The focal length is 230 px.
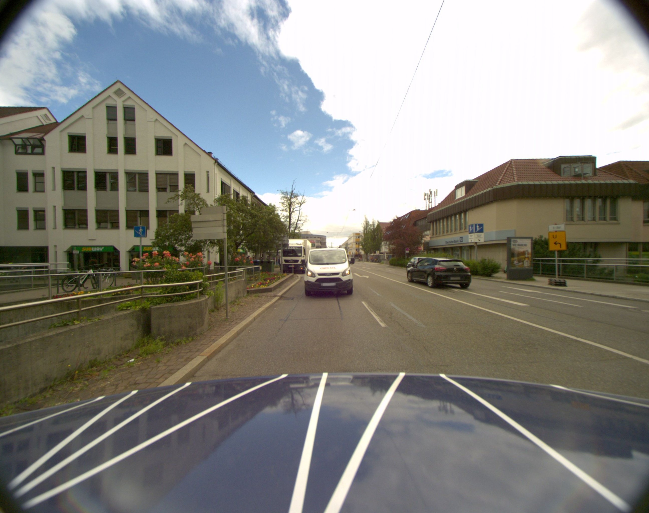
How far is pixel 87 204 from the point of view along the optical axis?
786 inches

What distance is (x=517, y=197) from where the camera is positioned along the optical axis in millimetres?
20626

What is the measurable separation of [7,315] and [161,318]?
700cm

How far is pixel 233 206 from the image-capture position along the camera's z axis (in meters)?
13.7

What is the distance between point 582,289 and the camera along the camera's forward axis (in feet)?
34.8

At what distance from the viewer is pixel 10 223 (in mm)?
20080

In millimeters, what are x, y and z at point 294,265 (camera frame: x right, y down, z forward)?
(-2795, 621, 20463)

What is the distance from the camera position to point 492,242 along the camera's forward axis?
74.5ft

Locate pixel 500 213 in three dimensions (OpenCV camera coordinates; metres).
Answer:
(16.77, -4.39, 21.81)

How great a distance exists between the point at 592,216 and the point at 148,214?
41995 mm

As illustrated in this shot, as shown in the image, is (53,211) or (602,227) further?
(602,227)

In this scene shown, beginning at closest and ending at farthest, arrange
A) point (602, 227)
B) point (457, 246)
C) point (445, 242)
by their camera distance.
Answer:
point (602, 227) → point (457, 246) → point (445, 242)

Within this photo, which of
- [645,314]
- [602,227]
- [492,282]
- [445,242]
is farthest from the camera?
[445,242]

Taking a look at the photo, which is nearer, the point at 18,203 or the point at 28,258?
the point at 18,203

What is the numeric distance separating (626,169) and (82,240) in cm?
5376

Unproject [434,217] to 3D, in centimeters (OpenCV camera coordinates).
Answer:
(1616, -613, 3391)

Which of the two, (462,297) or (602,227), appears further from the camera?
(602,227)

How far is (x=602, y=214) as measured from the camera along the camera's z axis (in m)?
21.4

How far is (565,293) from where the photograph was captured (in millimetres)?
9754

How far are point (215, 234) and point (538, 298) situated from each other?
1163cm

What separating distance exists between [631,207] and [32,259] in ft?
188

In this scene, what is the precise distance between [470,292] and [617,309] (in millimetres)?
3922

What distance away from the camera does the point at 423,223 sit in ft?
173
